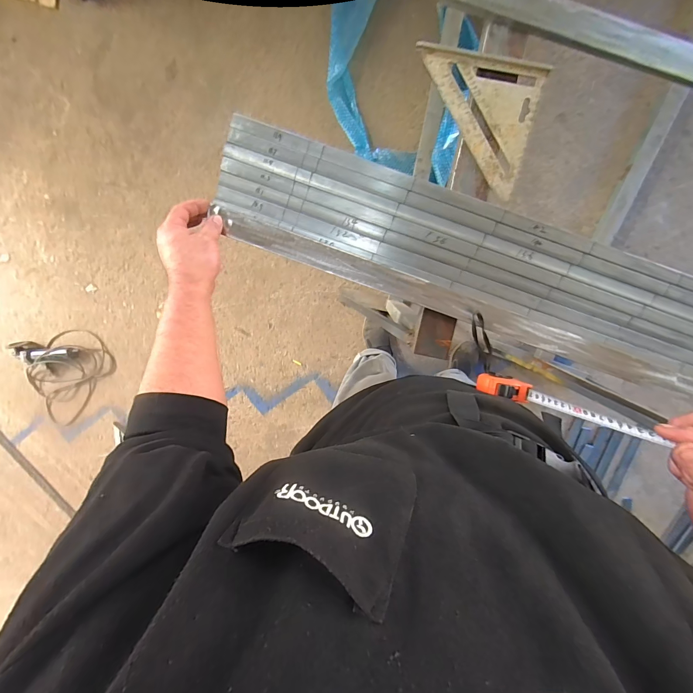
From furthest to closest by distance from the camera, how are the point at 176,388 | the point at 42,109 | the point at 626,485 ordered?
the point at 626,485 > the point at 42,109 > the point at 176,388

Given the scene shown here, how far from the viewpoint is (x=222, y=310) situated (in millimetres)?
1379

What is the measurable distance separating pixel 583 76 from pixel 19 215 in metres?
2.151

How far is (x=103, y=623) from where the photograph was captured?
168mm

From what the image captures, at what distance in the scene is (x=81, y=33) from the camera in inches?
46.71

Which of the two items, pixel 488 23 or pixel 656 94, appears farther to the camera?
pixel 656 94

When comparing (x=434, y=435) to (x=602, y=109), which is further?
(x=602, y=109)

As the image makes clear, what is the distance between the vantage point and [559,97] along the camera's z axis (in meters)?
1.171

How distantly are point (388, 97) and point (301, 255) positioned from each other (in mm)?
1035

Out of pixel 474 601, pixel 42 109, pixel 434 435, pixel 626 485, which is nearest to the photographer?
pixel 474 601

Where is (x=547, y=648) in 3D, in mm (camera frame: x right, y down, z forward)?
(105, 157, 172)

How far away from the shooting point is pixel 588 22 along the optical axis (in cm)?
42.8

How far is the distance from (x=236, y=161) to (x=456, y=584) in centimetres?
55.5

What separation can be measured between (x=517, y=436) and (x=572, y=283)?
0.294 meters

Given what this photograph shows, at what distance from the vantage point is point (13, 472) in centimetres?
154.6

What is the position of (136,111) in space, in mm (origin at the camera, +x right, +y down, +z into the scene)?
(-781, -877, 1229)

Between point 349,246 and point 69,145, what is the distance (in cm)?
144.9

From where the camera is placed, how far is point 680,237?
1.191 meters

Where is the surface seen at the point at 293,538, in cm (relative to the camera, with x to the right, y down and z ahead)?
(-2.9, 10.5, 18.1)

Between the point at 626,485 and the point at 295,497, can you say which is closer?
the point at 295,497

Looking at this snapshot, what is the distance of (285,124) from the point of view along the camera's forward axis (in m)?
1.249

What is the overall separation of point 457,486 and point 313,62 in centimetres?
144.2

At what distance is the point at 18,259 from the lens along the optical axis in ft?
4.512
